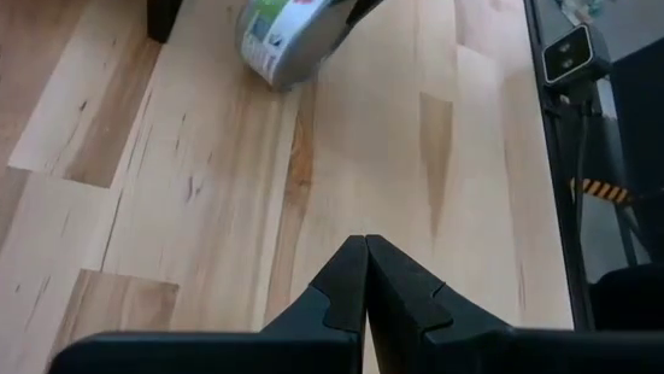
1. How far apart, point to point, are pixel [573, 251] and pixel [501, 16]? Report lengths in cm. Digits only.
23.6
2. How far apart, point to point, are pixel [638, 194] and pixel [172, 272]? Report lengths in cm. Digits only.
212.0
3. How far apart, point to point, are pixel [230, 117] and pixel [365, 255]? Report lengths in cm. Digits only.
16.4
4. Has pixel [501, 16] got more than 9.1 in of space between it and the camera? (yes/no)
Yes.
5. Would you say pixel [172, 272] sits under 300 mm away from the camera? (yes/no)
Yes.
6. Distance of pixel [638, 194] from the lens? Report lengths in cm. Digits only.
173.3
